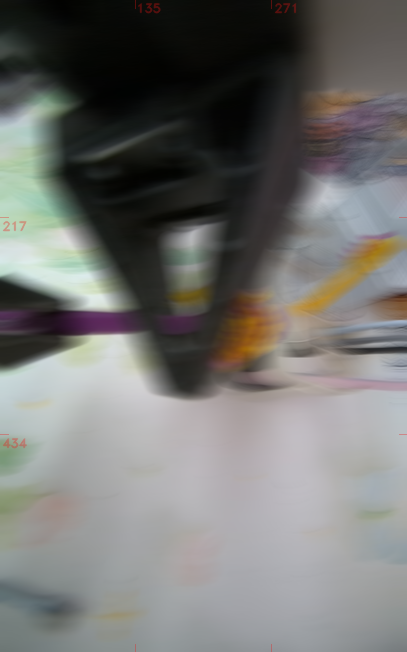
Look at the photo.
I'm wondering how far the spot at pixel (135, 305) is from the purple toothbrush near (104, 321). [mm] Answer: About 23 millimetres.
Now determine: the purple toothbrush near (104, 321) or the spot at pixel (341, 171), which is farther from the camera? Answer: The spot at pixel (341, 171).
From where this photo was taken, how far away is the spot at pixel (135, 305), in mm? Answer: About 75 millimetres.
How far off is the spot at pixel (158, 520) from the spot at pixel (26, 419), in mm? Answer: About 147 millimetres.
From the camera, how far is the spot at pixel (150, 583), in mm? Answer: About 196 millimetres.
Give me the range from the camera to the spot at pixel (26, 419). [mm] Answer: About 202 millimetres.
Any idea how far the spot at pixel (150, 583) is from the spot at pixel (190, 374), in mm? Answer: About 247 millimetres.
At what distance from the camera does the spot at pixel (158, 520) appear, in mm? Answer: About 214 millimetres.
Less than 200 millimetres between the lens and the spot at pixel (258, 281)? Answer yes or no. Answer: Yes.
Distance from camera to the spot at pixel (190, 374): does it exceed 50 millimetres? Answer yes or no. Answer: Yes.
